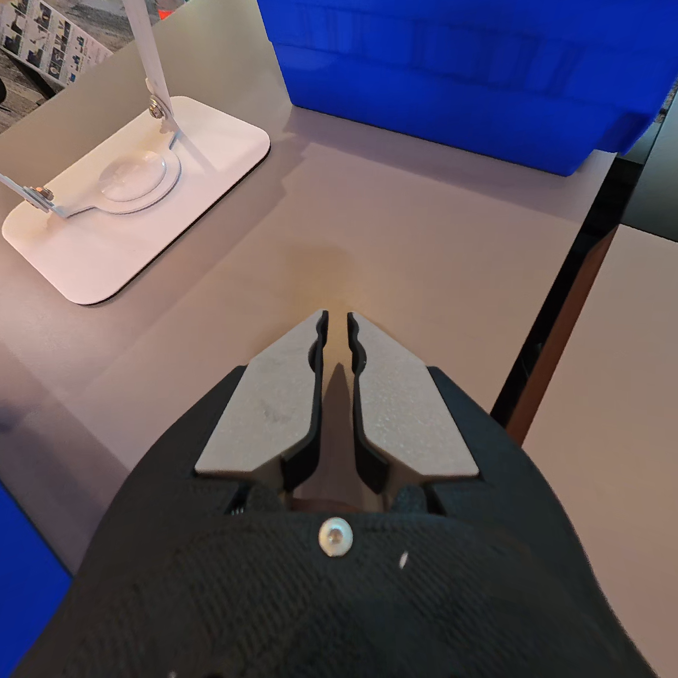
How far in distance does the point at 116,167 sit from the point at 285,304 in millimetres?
224

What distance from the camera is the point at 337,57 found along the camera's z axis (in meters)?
0.226

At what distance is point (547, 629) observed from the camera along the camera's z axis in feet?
0.132

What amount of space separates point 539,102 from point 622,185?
0.096 m

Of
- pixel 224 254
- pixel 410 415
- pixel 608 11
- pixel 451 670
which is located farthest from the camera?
pixel 224 254

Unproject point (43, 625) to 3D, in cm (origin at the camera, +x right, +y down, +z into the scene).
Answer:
(-12.8, 12.4, 12.3)

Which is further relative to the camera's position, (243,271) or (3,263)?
(3,263)

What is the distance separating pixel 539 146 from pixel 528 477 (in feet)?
0.821

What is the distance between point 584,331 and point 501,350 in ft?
0.168

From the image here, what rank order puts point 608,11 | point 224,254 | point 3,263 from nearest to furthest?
point 608,11 < point 224,254 < point 3,263

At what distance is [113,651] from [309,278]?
19.3cm

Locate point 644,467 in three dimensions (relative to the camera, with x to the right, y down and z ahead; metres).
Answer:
(0.156, 0.066, 0.145)

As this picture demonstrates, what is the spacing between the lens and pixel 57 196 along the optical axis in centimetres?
26.8

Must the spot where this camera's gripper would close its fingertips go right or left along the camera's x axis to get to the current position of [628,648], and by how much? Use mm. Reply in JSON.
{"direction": "right", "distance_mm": 43}

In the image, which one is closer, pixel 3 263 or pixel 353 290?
pixel 353 290

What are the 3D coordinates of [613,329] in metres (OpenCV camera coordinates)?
(0.167, -0.005, 0.173)

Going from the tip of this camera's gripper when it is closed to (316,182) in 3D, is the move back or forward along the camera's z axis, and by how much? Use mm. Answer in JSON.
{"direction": "forward", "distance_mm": 95}

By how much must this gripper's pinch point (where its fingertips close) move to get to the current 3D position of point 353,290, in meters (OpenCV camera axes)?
(0.011, -0.020, 0.051)

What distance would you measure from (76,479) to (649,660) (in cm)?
30.0

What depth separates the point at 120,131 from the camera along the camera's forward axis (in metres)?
0.299

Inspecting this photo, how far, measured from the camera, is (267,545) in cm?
4.9

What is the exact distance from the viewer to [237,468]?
0.211 ft

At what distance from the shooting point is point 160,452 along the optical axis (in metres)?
0.068

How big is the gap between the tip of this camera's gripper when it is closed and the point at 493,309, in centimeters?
10.7

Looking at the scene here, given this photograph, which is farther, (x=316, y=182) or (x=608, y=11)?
(x=316, y=182)

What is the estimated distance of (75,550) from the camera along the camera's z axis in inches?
6.26

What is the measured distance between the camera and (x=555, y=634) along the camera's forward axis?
0.131 feet
